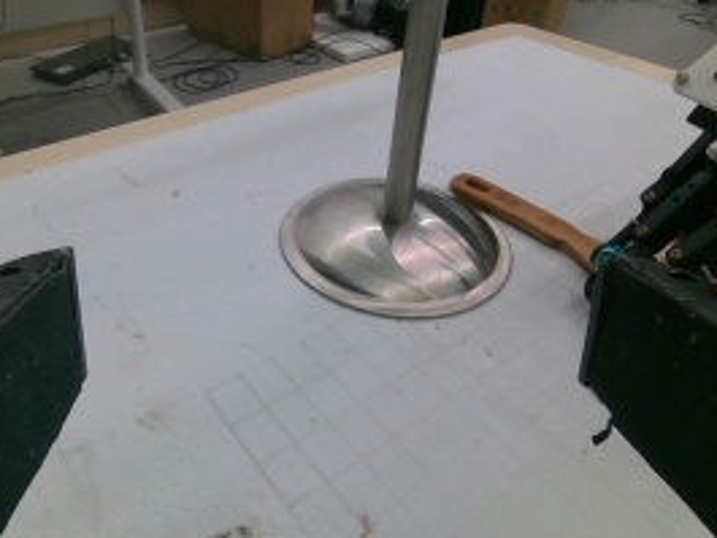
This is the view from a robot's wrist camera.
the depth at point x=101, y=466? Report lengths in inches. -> 9.8
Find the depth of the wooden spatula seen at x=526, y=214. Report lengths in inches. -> 16.4
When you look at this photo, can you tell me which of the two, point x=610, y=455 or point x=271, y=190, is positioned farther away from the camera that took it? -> point x=271, y=190
